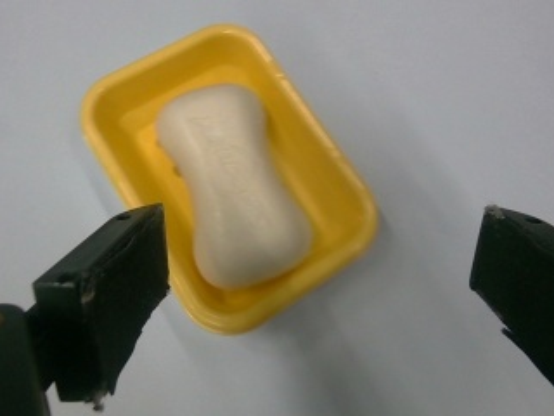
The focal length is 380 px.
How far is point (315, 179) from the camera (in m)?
0.185
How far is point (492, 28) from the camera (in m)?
0.242
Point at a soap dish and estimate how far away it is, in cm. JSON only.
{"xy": [222, 56], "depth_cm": 19.0}
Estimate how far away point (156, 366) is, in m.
0.176
